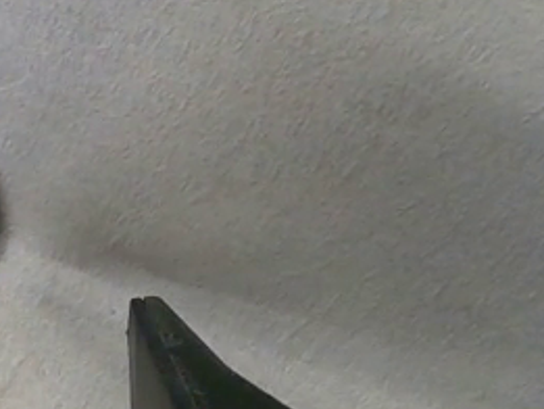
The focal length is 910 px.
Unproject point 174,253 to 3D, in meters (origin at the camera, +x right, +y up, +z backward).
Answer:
(-0.017, -0.009, -0.159)

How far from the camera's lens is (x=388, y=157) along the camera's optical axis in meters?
0.146

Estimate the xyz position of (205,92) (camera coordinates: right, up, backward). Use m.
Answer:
(-0.011, 0.018, -0.145)

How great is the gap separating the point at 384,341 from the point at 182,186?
0.142ft

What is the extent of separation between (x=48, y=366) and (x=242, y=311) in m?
0.042

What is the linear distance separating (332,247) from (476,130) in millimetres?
29

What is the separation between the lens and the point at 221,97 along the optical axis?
145mm

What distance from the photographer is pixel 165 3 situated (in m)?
0.139

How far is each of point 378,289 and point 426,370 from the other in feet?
0.058

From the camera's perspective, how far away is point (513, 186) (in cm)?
14.7

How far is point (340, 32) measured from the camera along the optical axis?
0.138m

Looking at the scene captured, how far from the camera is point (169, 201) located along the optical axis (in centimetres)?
15.4

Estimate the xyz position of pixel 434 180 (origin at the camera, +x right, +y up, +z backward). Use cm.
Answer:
(2.4, 0.4, -14.7)

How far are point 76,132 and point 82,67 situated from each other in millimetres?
12

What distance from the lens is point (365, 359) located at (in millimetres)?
164

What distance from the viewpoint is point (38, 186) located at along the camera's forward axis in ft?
0.511

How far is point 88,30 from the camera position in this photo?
14.2 cm
